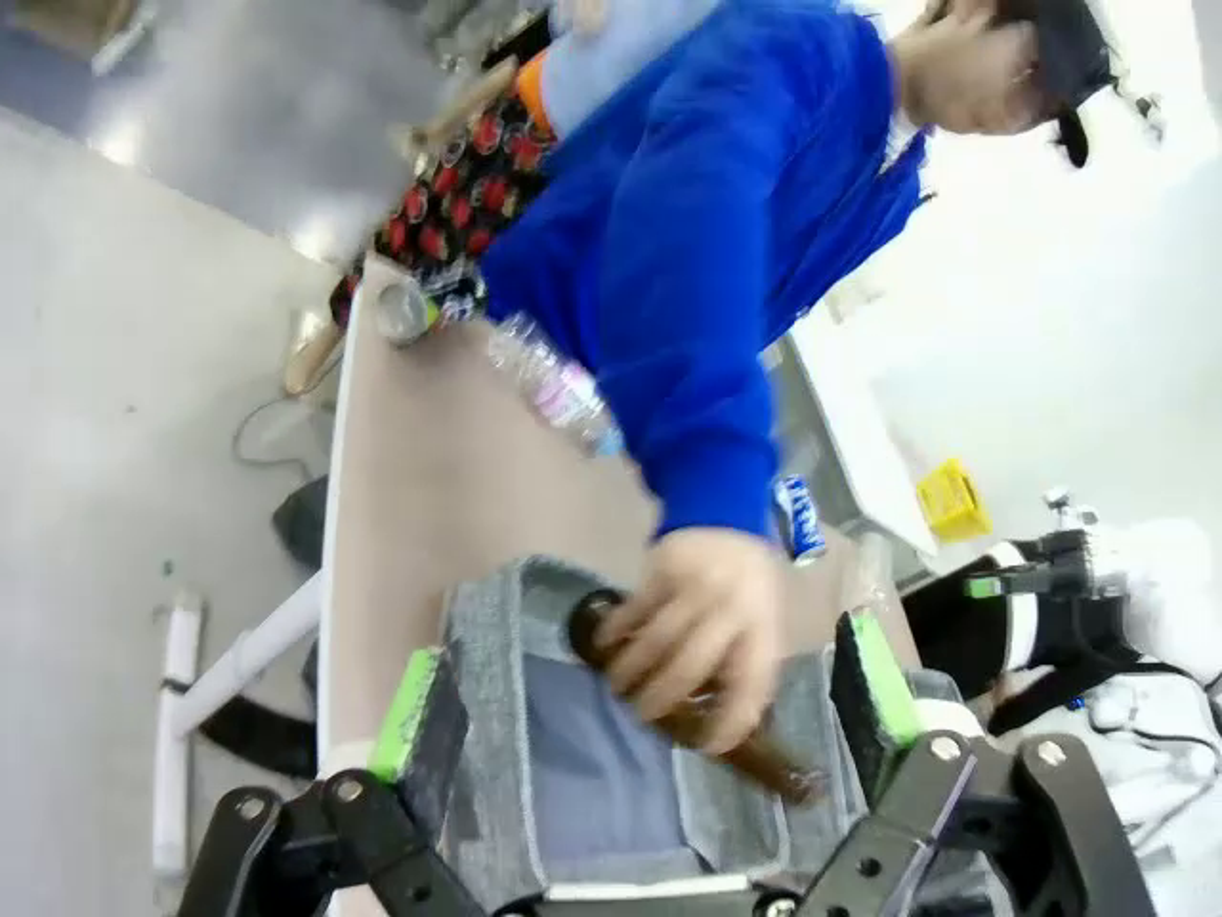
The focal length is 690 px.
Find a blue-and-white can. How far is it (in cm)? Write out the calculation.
Pixel: (795, 507)
Edges: (786, 475), (809, 562)
Apparent span = sqrt((809 - 786)^2 + (562 - 475)^2) = 90 px
True span ≈ 14.1 cm
Distance = focal length * true span / apparent span = 690 * 14.1 / 90 = 108.1 cm
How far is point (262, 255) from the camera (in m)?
1.615
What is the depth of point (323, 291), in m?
1.737
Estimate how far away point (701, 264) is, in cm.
40.6
